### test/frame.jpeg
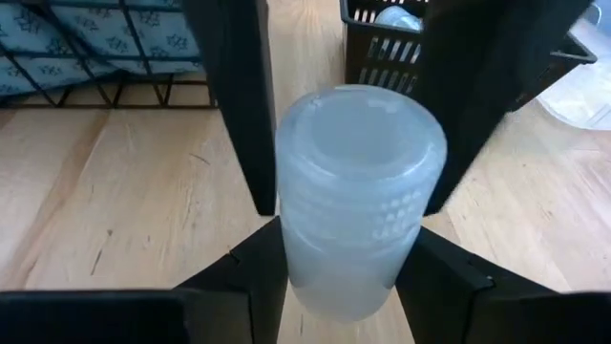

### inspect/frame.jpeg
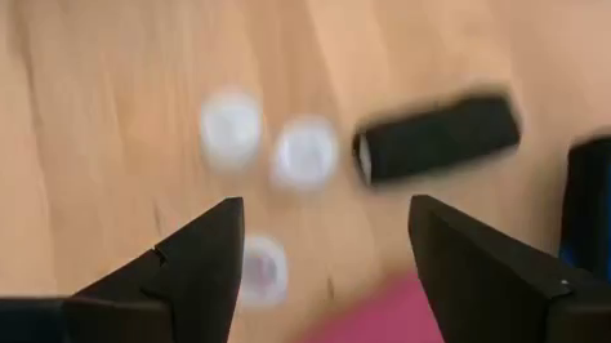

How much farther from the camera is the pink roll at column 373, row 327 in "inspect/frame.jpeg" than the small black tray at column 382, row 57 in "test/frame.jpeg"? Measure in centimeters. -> 4.4 cm
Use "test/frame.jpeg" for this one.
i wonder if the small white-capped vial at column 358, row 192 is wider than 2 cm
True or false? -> true
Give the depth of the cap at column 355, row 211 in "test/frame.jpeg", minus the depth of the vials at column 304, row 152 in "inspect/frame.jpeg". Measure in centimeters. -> -21.1 cm
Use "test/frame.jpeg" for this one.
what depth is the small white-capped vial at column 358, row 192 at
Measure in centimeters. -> 5.5 cm
